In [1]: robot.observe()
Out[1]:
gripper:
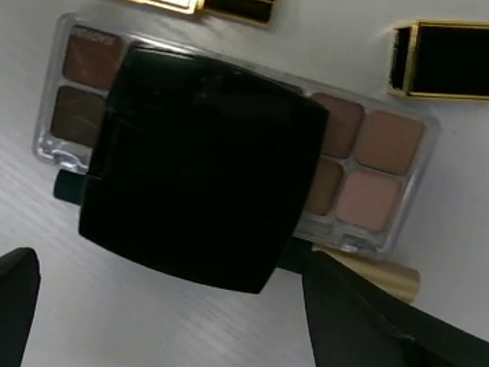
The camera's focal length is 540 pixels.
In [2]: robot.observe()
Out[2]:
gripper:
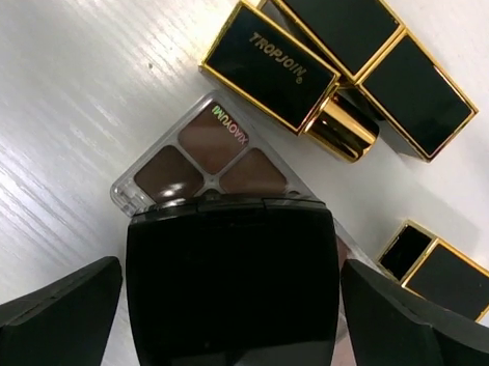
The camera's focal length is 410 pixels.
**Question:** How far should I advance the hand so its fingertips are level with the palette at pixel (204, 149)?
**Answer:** Close to 1 inch.

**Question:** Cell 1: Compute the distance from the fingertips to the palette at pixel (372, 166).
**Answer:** About 3 inches straight-line.

